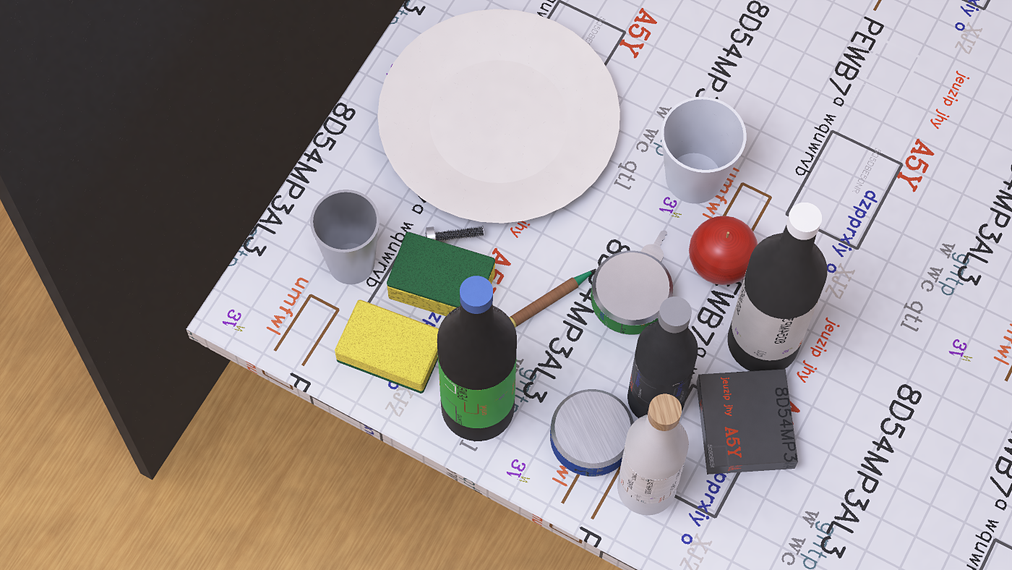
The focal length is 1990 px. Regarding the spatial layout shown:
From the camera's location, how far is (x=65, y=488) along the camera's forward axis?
9.171 ft

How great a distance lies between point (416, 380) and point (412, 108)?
327 millimetres

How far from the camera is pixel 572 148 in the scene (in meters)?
2.17

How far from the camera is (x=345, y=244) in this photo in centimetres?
212.4

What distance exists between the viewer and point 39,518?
277.8 cm

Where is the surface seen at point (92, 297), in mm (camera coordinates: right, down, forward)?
(-476, 15, 2284)

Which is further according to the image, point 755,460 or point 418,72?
point 418,72

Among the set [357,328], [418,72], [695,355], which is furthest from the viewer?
[418,72]

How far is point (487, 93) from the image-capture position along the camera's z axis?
7.215 ft

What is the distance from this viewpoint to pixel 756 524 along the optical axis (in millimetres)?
2009

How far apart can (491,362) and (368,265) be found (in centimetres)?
26.7

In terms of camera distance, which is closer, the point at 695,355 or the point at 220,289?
the point at 695,355

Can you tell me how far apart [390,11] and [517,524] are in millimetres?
741

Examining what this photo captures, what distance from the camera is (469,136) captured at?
7.144ft

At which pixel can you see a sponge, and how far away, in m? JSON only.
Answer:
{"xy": [434, 273], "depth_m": 2.072}

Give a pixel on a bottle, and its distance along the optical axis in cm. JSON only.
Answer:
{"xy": [779, 294], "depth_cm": 189.6}

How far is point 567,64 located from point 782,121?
9.68 inches

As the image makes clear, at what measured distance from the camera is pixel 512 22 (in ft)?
7.29

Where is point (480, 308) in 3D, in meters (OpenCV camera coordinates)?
(-0.023, 0.021, 1.780)
